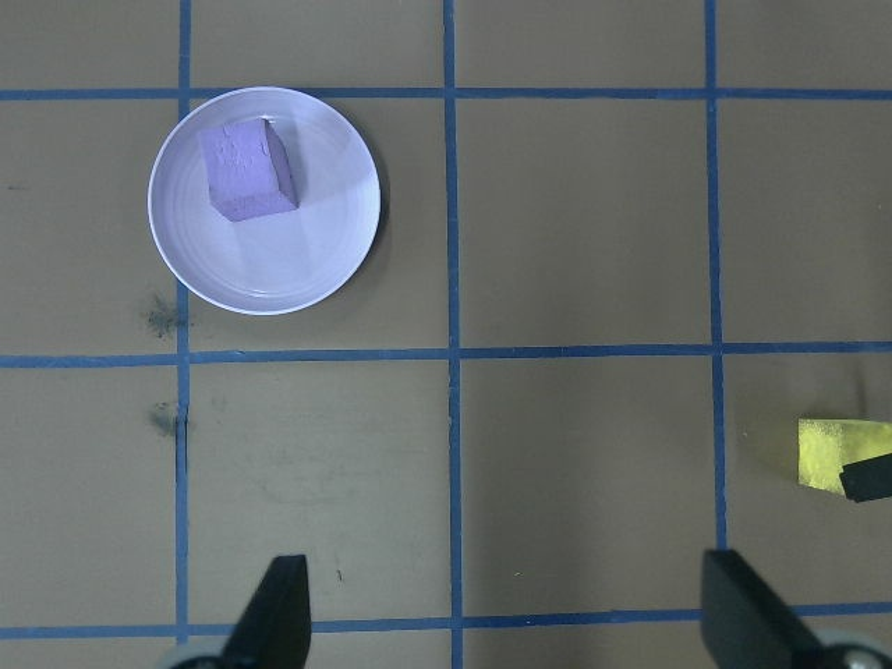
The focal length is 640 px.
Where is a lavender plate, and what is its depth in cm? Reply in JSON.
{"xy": [312, 264], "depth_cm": 57.6}
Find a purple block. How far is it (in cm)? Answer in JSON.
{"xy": [247, 170], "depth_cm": 51.9}
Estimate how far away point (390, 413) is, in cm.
57.8
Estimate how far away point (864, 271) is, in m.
0.599
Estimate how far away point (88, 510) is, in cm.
56.5
